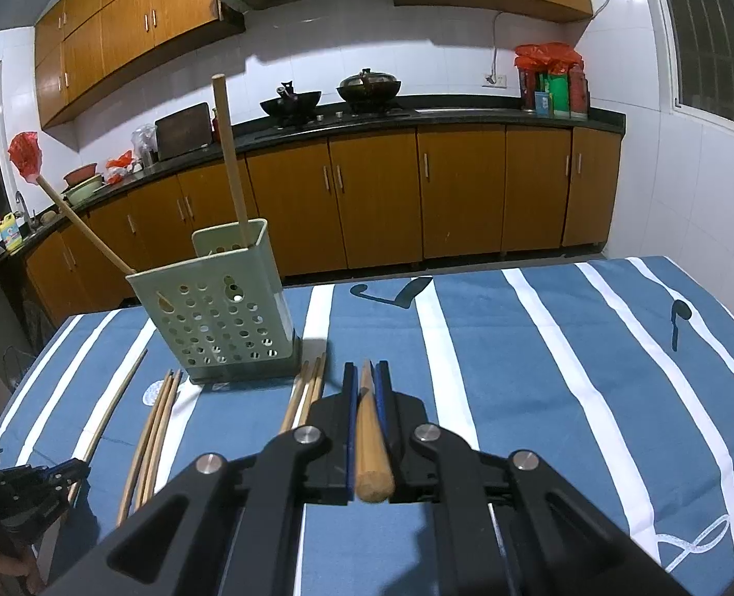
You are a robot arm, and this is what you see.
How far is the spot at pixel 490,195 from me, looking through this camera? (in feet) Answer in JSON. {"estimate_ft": 5}
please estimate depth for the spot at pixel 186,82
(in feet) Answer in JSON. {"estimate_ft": 5}
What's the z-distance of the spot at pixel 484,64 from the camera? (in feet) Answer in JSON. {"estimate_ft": 5}
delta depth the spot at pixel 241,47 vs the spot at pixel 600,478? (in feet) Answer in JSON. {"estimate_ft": 4}
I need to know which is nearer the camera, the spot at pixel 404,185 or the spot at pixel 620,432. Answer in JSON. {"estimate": "spot at pixel 620,432"}
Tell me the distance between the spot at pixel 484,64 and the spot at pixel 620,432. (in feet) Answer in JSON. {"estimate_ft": 7}
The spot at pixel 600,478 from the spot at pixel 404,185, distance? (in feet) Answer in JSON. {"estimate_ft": 4}
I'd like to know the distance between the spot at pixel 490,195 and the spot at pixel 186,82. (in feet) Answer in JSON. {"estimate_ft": 6}
